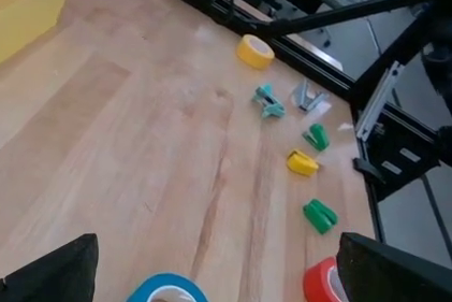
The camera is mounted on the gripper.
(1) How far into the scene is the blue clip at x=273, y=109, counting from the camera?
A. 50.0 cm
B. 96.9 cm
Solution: A. 50.0 cm
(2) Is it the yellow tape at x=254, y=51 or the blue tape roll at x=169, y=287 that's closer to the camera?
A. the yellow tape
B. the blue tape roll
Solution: B. the blue tape roll
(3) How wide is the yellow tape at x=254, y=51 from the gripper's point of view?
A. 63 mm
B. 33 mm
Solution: A. 63 mm
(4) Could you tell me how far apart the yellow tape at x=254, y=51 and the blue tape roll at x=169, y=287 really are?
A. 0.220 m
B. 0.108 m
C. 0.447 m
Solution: C. 0.447 m
